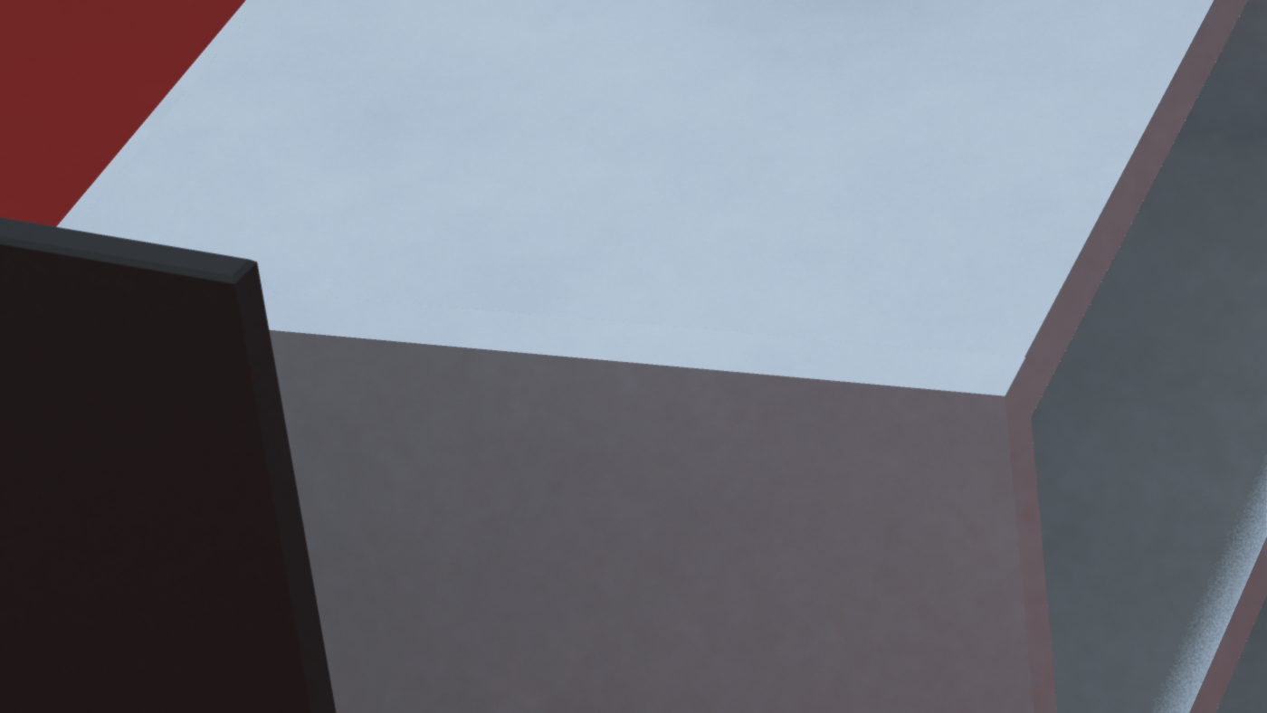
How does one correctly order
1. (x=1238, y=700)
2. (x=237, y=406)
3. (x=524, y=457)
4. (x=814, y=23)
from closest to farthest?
1. (x=237, y=406)
2. (x=524, y=457)
3. (x=814, y=23)
4. (x=1238, y=700)

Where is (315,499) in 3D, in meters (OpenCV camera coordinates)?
(-0.070, 0.031, 1.160)

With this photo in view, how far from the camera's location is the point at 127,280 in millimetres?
961

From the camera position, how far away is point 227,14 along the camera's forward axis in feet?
6.59

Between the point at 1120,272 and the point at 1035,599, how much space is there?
32.5 cm

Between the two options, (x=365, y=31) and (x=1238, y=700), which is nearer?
(x=365, y=31)

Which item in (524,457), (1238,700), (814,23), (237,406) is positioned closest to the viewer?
(237,406)

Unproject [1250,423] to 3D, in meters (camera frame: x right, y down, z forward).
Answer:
(0.158, 0.017, 1.359)

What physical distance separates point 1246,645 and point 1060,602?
264 mm

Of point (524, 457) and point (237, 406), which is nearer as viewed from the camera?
point (237, 406)

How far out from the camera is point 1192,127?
4.891ft

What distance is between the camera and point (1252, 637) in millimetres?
1555

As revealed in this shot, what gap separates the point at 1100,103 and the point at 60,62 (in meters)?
0.87

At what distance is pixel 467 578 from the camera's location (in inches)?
45.56

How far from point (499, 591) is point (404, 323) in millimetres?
65

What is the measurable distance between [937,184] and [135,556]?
24.1 cm

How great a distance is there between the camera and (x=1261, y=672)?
60.61 inches

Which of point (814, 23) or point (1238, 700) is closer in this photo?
point (814, 23)

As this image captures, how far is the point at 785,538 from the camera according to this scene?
1121 mm

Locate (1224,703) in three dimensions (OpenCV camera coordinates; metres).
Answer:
(0.171, 0.100, 1.529)

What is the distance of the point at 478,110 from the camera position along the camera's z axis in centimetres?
121.4

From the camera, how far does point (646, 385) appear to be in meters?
1.11

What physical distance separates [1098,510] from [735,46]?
0.589ft
